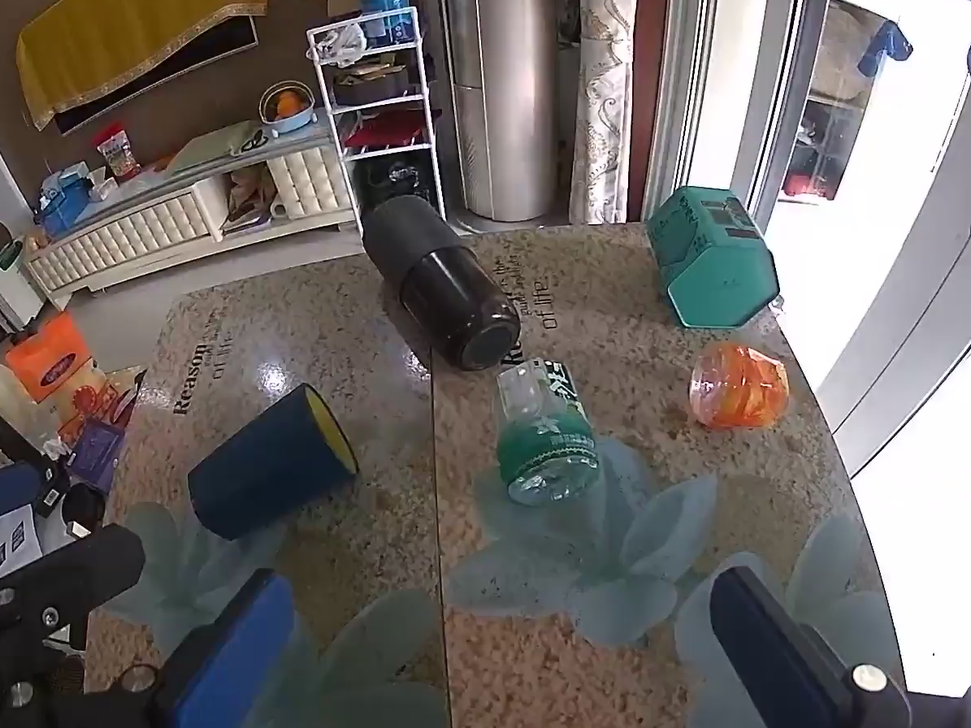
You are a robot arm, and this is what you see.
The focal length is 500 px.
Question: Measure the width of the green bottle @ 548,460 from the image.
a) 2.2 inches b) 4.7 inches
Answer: a

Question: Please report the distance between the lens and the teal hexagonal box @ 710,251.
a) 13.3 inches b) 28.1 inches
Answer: a

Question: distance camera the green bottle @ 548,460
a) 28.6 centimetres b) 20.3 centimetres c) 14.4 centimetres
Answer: a

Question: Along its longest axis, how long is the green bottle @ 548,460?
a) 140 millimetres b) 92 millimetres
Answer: b

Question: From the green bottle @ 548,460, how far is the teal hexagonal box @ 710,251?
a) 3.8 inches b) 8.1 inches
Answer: b

